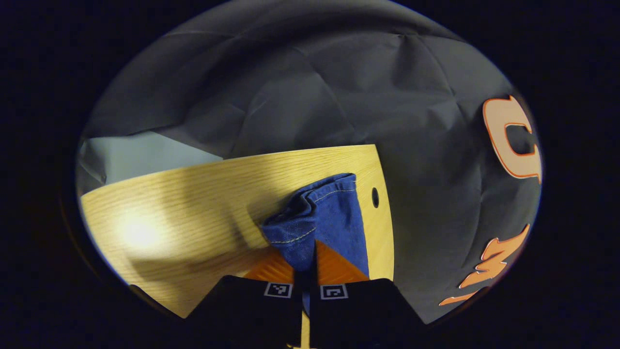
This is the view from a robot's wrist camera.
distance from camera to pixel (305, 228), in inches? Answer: Roughly 4.7 in
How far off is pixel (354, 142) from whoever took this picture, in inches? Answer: Roughly 20.6 in
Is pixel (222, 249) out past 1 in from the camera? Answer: Yep
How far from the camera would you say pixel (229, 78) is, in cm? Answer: Roughly 35.4 cm
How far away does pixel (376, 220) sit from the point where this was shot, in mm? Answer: Roughly 360 mm
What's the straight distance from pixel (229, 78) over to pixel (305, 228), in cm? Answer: Roughly 54.7 cm
